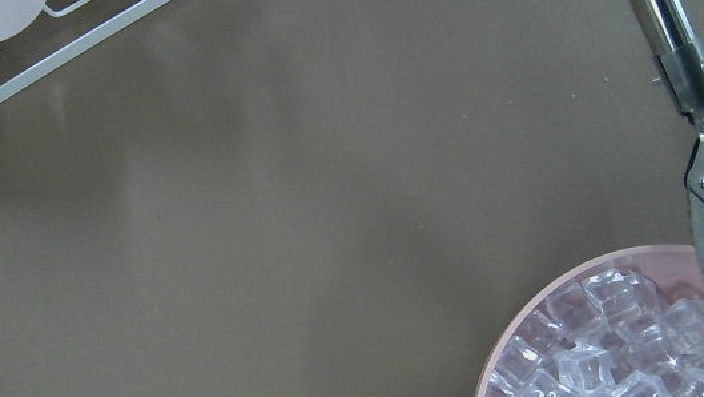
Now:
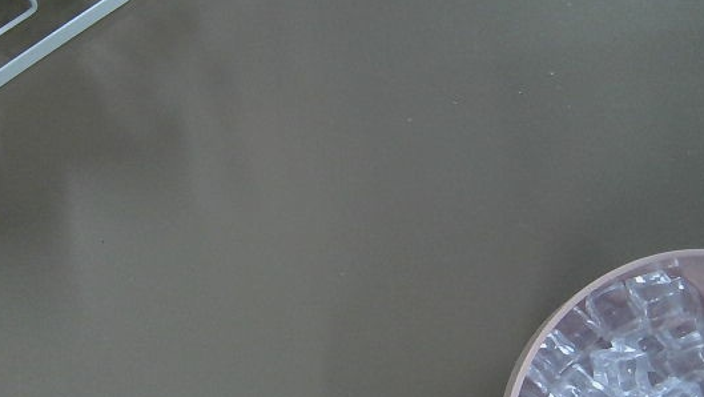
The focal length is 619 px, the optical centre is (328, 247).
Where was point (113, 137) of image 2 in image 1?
[174, 117]
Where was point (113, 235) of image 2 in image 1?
[169, 211]
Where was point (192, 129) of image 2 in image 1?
[250, 113]
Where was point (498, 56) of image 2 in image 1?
[553, 59]
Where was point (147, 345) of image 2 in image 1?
[195, 320]
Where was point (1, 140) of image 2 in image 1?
[65, 113]
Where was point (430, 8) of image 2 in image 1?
[489, 9]
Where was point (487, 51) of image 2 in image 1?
[543, 53]
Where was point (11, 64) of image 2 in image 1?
[79, 40]
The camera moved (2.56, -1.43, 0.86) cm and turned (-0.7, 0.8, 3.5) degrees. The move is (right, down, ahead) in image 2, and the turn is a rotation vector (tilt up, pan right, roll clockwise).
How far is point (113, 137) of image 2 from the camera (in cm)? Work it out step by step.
Same point in image 1: (174, 117)
Lens distortion: small
Without the rotation = (174, 117) rotated by (0.7, -0.8, -3.5) degrees = (156, 119)
Parallax in x = 156 - 113 = 43 px
Pixels from centre = 156 - 328 = -172 px
Depth = (focal length * move right - pixels from centre * move ahead) / parallax = (619 * 2.56 - (-172) * 0.86) / 43 = (1584.64 - (-147.92)) / 43 = 1732.56 / 43 = 40.3 cm
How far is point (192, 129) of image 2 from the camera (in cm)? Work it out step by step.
Same point in image 1: (250, 113)
Lens distortion: small
Without the rotation = (250, 113) rotated by (0.7, -0.8, -3.5) degrees = (233, 110)
Parallax in x = 233 - 192 = 41 px
Pixels from centre = 233 - 328 = -95 px
Depth = (focal length * move right - pixels from centre * move ahead) / parallax = (619 * 2.56 - (-95) * 0.86) / 41 = (1584.64 - (-81.7)) / 41 = 1666.34 / 41 = 40.6 cm
